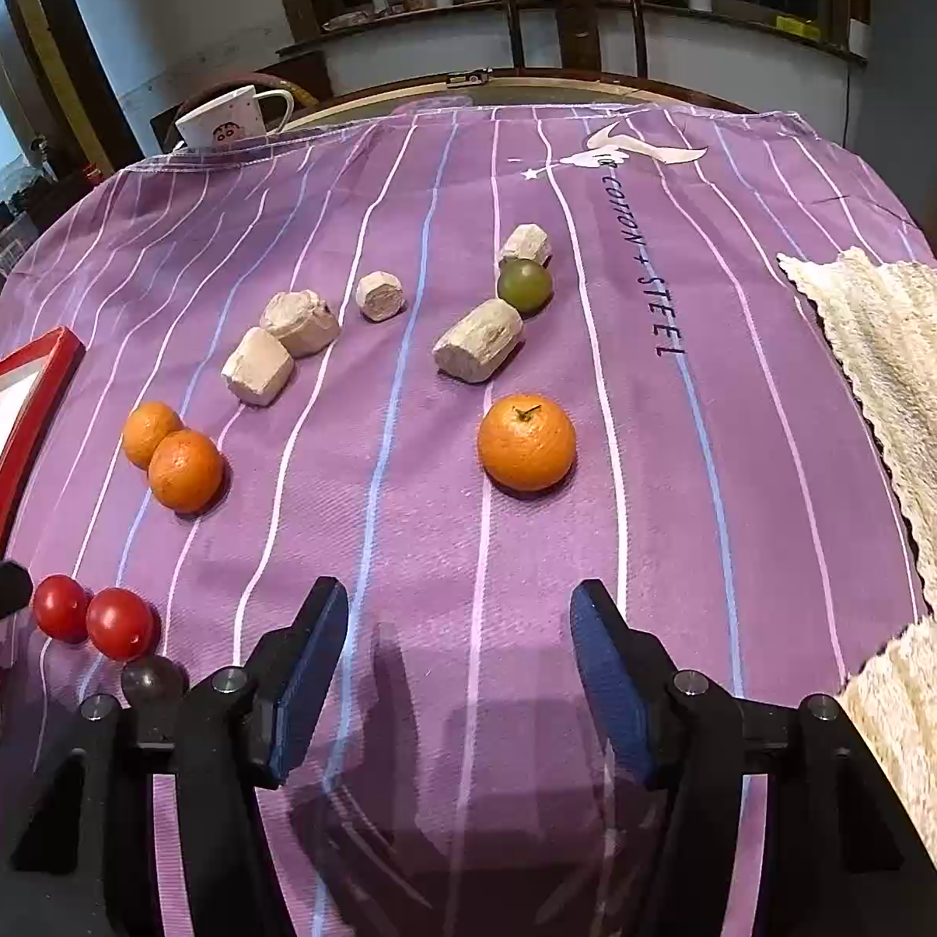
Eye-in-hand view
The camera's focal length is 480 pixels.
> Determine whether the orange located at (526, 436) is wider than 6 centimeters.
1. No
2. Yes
1
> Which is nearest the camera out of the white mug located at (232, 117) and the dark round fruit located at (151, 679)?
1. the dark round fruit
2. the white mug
1
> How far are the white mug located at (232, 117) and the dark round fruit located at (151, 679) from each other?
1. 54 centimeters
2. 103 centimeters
1
